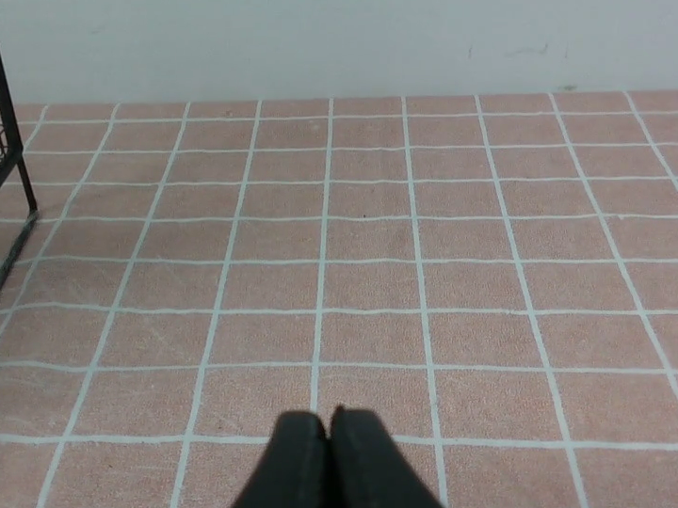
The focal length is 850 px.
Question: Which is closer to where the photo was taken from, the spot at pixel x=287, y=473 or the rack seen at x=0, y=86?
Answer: The spot at pixel x=287, y=473 is in front.

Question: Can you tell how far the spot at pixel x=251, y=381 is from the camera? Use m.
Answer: Looks like 0.382 metres.

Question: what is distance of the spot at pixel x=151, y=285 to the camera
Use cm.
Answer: Close to 44.0 centimetres.

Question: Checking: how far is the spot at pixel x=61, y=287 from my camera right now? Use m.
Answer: Close to 0.438 metres.

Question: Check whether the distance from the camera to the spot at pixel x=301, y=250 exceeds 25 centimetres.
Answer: yes

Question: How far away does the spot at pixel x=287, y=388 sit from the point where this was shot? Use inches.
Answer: About 14.9 inches.

